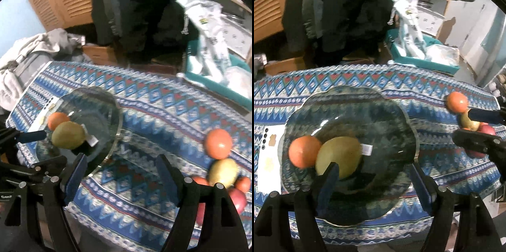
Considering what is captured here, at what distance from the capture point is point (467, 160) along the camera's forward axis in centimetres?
26.2

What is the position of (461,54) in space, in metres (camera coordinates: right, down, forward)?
(1.274, -1.122, 1.354)

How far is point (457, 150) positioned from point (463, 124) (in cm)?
8.2

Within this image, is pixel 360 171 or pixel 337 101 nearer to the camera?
pixel 360 171

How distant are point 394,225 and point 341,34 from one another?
1.972 ft

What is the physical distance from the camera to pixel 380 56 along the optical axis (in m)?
0.576

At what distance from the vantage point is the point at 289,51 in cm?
36.6

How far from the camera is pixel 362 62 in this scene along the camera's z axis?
0.661 m

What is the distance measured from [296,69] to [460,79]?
1514 mm

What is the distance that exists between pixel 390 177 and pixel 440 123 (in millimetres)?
189

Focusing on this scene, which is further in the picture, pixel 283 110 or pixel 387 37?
pixel 387 37

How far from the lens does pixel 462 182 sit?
0.225m

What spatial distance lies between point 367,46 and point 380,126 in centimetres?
54.1

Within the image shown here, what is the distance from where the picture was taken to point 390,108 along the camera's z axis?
0.718 feet

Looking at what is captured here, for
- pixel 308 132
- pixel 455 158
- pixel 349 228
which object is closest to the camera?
pixel 349 228

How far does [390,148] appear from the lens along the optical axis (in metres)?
0.227

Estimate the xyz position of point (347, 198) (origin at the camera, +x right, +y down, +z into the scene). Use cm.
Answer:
(-5.7, 12.8, 18.2)

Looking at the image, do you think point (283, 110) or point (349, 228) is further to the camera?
point (283, 110)

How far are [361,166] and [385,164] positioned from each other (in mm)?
45

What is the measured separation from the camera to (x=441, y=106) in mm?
317

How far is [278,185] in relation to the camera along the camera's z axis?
16.1 cm

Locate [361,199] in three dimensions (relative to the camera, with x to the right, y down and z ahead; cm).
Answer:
(-3.1, 12.9, 18.4)

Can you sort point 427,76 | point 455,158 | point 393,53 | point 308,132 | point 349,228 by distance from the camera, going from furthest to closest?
point 393,53 → point 427,76 → point 455,158 → point 308,132 → point 349,228
